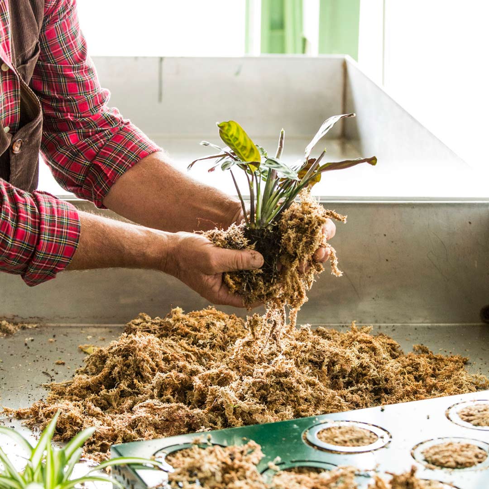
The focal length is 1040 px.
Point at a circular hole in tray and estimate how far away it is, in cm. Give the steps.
Position in the image: (355, 427)
Opposite edges: (304, 434), (390, 438)
Apparent size = √((390 - 304)² + (438 - 434)²) = 86 px
Physical size ≈ 10.3 cm
Distance = focal length × physical size / apparent size = 1040 × 10.3 / 86 = 124.6 cm
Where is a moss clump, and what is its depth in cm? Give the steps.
Position in the image: (281, 255)
Opposite edges: (240, 294), (330, 210)
Apparent size = √((330 - 240)² + (294 - 210)²) = 123 px
Physical size ≈ 17.7 cm
Distance = focal length × physical size / apparent size = 1040 × 17.7 / 123 = 149.7 cm
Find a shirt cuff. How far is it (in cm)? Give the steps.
Position in the image: (52, 238)
Opposite edges: (41, 282), (61, 200)
Apparent size = √((61 - 41)² + (282 - 200)²) = 84 px
Physical size ≈ 11.8 cm
Distance = focal length × physical size / apparent size = 1040 × 11.8 / 84 = 146.1 cm
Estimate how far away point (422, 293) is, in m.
1.845
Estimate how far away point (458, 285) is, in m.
1.837
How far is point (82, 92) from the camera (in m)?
1.698
